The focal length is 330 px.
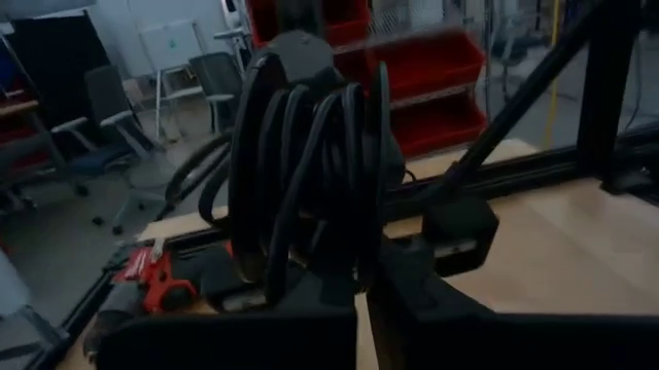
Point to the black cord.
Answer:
[303, 164]

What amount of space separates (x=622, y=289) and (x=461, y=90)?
159.1 cm

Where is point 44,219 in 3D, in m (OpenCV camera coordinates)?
(-2.637, 0.292, 3.028)

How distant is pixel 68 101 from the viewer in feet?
11.96

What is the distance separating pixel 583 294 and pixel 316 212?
1.087 feet

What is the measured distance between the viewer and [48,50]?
353.1 centimetres

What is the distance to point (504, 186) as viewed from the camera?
47.0cm

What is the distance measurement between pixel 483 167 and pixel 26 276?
2844mm

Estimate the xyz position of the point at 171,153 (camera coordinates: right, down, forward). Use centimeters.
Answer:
(-189.4, -40.3, 392.2)

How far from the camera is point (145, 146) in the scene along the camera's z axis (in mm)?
2510

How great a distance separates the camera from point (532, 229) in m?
0.40

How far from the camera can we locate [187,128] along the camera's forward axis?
462.3cm

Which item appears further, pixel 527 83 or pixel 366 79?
pixel 366 79

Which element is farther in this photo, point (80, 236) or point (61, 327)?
point (80, 236)

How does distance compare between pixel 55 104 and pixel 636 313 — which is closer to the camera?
pixel 636 313

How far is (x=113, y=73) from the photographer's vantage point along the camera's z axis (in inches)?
97.33

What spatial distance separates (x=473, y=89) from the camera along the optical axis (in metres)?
1.74

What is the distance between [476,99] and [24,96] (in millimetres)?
4544
